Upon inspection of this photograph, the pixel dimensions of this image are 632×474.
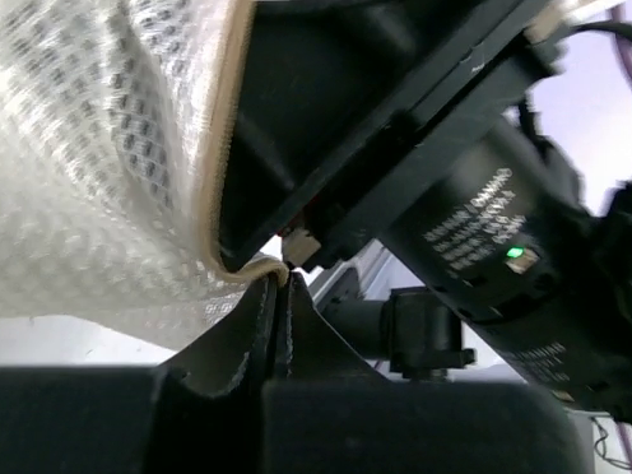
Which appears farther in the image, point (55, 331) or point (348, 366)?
point (55, 331)

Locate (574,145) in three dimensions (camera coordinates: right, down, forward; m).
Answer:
(0.339, -0.120, 0.656)

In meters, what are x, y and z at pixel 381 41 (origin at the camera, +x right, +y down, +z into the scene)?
(0.014, -0.042, 0.107)

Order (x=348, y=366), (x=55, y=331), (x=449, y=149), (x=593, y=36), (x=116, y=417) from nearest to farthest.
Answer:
(x=116, y=417)
(x=348, y=366)
(x=449, y=149)
(x=55, y=331)
(x=593, y=36)

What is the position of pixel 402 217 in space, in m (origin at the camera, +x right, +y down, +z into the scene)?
(0.025, -0.006, 0.147)

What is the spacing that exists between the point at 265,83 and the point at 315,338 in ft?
0.20

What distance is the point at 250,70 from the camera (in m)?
0.12

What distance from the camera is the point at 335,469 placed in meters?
0.03

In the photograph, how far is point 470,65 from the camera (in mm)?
108

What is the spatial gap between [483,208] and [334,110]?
56 millimetres

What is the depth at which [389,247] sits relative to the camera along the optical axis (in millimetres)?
163

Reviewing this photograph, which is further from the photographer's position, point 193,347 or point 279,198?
point 279,198

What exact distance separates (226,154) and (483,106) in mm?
64

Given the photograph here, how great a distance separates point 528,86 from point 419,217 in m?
0.04

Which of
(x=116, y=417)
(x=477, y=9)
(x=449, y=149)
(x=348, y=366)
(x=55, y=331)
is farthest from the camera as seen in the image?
(x=55, y=331)

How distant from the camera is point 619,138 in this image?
2.077 feet

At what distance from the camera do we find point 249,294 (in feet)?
0.39

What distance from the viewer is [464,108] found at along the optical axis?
119mm

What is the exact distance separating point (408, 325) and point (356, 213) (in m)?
0.36

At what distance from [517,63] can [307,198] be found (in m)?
0.06

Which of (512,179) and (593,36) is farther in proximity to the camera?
(593,36)

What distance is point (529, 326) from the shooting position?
0.530ft

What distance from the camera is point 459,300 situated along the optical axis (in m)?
0.16
